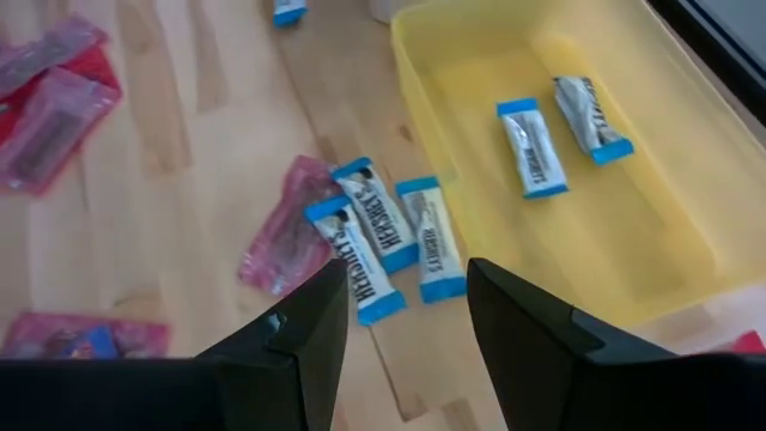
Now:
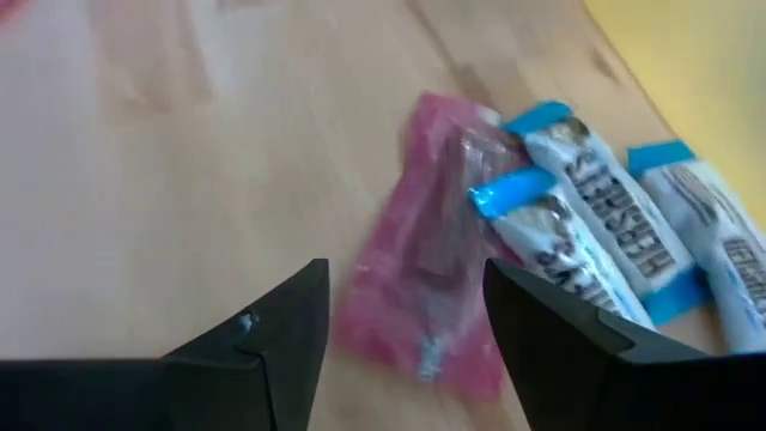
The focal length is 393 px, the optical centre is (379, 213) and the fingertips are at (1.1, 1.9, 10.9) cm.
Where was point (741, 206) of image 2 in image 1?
[443, 212]
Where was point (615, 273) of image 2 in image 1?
[365, 246]
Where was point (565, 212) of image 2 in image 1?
[346, 218]
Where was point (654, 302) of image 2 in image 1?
[385, 260]
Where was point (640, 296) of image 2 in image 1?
[379, 257]
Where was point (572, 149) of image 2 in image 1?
[360, 185]
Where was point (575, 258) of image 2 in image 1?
[344, 239]
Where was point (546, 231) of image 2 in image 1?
[334, 227]
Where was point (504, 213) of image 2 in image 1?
[318, 219]
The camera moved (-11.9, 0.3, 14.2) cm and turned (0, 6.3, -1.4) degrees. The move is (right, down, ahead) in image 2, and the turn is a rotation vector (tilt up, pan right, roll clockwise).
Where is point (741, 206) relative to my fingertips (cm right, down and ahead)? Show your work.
Same point in image 1: (443, 212)
Lens distortion: small
With the camera's turn undone = (443, 212) rotated by (0, -6.3, 1.4) degrees = (399, 213)
Shift in x = 399 − 741 = -342 px
Pixels from centre = 399 − 379 = 20 px
Depth = (focal length × move right − pixels from centre × move ahead) / shift = (393 × (-11.9) − 20 × 14.2) / (-342) = (-4676.7 − 284) / (-342) = -4960.7 / (-342) = 14.5 cm
Right of the camera ≈ 13.6 cm
Down from the camera ≈ -0.3 cm
Offset = (right, down, depth) − fingertips = (13.6, -0.3, 14.5) − (1.1, 1.9, 10.9) = (12.5, -2.2, 3.6) cm
Would the fingertips close on that exact spot? no
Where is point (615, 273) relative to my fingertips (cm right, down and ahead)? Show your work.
Same point in image 1: (365, 246)
Lens distortion: small
With the camera's turn undone = (365, 246) rotated by (0, -6.3, 1.4) degrees = (321, 245)
Shift in x = 321 − 615 = -294 px
Pixels from centre = 321 − 379 = -58 px
Depth = (focal length × move right − pixels from centre × move ahead) / shift = (393 × (-11.9) − (-58) × 14.2) / (-294) = (-4676.7 − (-823.6)) / (-294) = -3853.1 / (-294) = 13.1 cm
Right of the camera = (x − centre x) × depth / focal length = (615 − 379) × 13.1 / 393 = 7.9 cm
Down from the camera = (y − centre y) × depth / focal length = (273 − 213) × 13.1 / 393 = 2.0 cm
Offset = (right, down, depth) − fingertips = (7.9, 2.0, 13.1) − (1.1, 1.9, 10.9) = (6.8, 0.1, 2.2) cm
Would the fingertips close on that exact spot? no
